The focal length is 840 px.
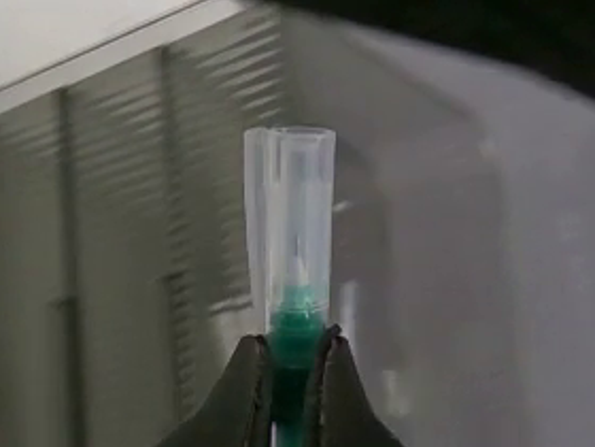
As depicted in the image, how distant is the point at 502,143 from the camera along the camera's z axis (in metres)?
0.458

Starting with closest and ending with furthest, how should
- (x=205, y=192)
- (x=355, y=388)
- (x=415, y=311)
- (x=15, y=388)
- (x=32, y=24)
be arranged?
(x=355, y=388)
(x=205, y=192)
(x=15, y=388)
(x=32, y=24)
(x=415, y=311)

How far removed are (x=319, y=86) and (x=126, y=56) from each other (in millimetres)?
116

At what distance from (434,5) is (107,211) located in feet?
0.701

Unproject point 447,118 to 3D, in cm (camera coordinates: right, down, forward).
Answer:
(7.9, -5.5, 43.7)

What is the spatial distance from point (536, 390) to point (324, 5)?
0.358m

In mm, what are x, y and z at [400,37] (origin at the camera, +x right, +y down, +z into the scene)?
(15, -27, 123)

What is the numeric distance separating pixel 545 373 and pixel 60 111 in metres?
0.274

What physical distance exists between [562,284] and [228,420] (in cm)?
36.2

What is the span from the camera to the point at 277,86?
28.4 centimetres

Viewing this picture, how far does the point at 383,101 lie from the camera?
1.397 ft

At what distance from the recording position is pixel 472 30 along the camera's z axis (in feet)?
0.396

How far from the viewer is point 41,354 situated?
312 mm

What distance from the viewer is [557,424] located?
423 mm

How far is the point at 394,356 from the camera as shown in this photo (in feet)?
1.413

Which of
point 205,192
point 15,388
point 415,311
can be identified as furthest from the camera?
point 415,311

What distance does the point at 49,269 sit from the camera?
12.50 inches

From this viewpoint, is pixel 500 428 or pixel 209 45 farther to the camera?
pixel 500 428

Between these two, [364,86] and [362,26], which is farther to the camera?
[364,86]

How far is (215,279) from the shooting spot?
277mm

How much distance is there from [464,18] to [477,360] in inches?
12.74

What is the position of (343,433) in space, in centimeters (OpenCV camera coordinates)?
(0.5, 2.5, 9.7)

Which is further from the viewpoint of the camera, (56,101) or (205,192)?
(56,101)
